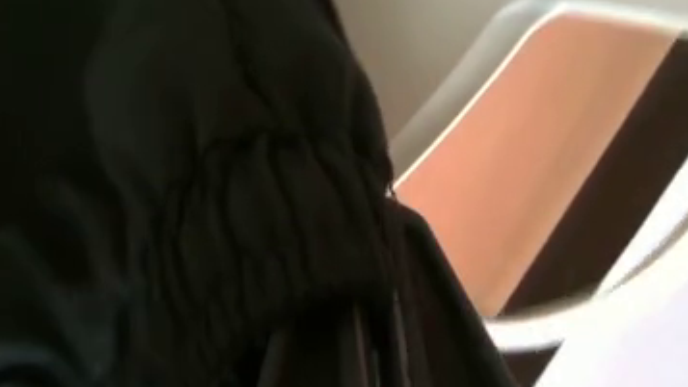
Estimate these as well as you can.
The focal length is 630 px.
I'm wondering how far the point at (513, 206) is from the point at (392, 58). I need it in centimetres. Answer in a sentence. Going straight from the point at (392, 58) to the point at (513, 206) covers 41.8 centimetres.
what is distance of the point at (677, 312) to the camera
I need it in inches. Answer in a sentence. Relative to the camera, the point at (677, 312) sits at a depth of 22.7 inches.
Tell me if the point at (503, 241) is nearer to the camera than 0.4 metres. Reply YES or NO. NO
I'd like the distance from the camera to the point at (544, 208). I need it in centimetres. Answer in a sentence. The distance between the lens and the point at (544, 208) is 69.8 centimetres.
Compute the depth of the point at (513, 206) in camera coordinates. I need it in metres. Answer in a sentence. The point at (513, 206) appears at a camera distance of 0.678 metres.
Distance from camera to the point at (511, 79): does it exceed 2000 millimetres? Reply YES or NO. NO
